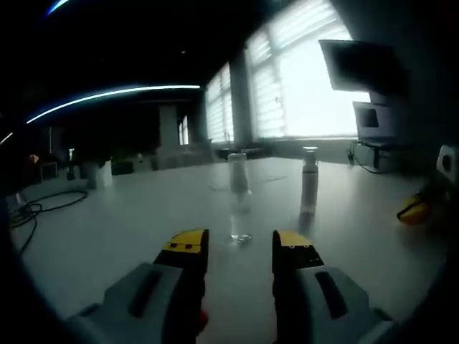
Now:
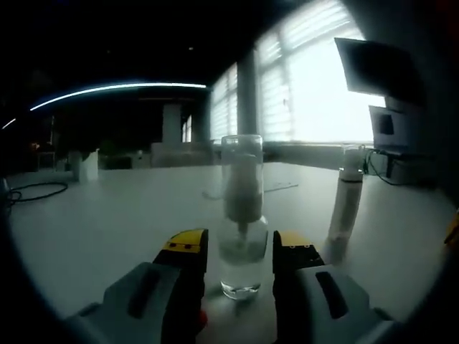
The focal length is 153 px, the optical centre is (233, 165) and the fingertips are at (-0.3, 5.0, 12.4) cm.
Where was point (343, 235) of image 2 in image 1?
[308, 210]
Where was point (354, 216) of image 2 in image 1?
[315, 198]
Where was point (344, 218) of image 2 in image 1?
[306, 198]
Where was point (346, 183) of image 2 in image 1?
[306, 173]
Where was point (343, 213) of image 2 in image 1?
[305, 195]
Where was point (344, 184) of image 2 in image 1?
[305, 174]
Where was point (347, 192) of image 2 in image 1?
[307, 180]
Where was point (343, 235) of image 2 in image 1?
[309, 210]
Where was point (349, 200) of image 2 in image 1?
[309, 186]
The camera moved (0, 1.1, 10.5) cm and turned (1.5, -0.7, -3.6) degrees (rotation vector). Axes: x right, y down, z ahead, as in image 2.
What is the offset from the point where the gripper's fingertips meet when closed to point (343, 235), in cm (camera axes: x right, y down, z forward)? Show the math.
Same point in image 1: (308, 210)
Lens distortion: too large to triangulate
Estimated depth ≈ 13.7 cm
Right of the camera ≈ 13.4 cm
Down from the camera ≈ 8.5 cm
Offset = (right, down, depth) - fingertips = (13.4, 8.5, 13.7) - (-0.3, 5.0, 12.4) = (13.7, 3.5, 1.3) cm
Would the fingertips close on that exact spot? no
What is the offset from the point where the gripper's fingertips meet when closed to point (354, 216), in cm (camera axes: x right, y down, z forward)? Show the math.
Same point in image 1: (315, 198)
Lens distortion: too large to triangulate
Estimated depth ≈ 13.2 cm
Right of the camera ≈ 14.4 cm
Down from the camera ≈ 6.1 cm
Offset = (right, down, depth) - fingertips = (14.4, 6.1, 13.2) - (-0.3, 5.0, 12.4) = (14.7, 1.1, 0.8) cm
Would the fingertips close on that exact spot? no
